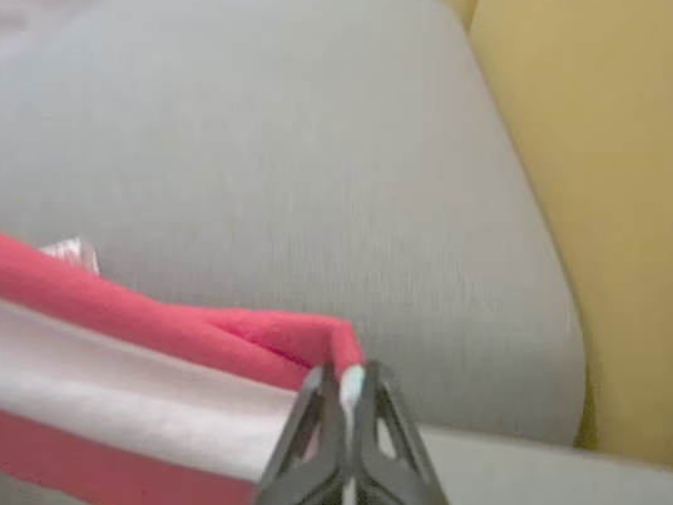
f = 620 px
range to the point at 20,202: 0.413 m
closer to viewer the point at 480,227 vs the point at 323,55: the point at 480,227
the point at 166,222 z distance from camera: 0.421 m
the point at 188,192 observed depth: 0.446 m
